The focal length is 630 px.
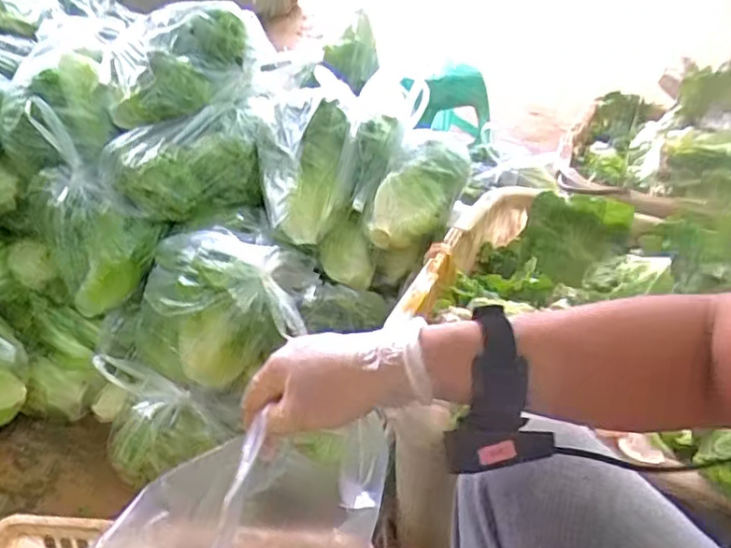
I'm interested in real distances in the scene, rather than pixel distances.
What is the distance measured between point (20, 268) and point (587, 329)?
92.9cm

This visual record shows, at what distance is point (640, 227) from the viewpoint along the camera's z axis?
0.857 meters

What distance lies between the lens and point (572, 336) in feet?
1.274

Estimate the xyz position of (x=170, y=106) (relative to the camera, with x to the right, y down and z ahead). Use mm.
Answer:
(-291, -250, 944)

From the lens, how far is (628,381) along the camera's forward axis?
39.4 cm

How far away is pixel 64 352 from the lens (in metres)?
0.970

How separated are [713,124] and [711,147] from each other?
0.054 m

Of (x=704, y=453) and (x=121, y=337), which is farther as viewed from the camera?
(x=121, y=337)

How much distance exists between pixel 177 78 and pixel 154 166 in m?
0.153

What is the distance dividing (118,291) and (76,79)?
0.319 meters

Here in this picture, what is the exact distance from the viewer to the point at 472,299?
2.388 ft

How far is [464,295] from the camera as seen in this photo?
0.729 m

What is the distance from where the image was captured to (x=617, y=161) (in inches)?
41.94

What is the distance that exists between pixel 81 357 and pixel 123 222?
0.743 ft

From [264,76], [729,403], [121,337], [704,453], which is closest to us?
[729,403]

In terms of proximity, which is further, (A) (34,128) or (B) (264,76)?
(B) (264,76)

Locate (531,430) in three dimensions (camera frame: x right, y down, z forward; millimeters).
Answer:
(112, 106, 428)

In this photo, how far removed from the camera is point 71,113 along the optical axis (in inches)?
37.26

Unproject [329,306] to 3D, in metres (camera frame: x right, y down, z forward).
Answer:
(-0.048, 0.043, 0.848)

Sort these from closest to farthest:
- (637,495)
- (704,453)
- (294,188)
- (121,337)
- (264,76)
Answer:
(637,495) → (704,453) → (294,188) → (121,337) → (264,76)

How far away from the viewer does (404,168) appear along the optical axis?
3.047 feet

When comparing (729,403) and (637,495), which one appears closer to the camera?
(729,403)

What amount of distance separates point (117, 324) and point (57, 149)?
0.893 feet
